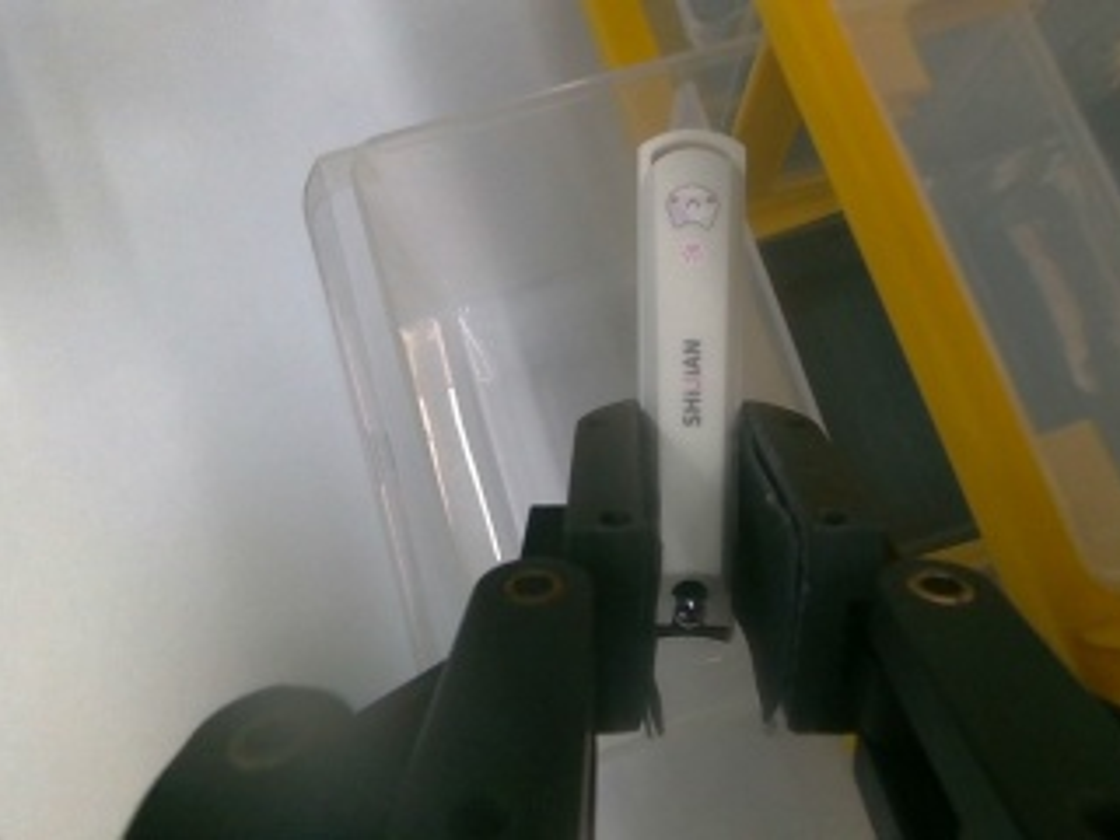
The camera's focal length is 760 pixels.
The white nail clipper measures 1.1 cm across.
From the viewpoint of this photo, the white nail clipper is 8.9 cm away.
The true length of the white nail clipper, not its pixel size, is 5.9 cm.
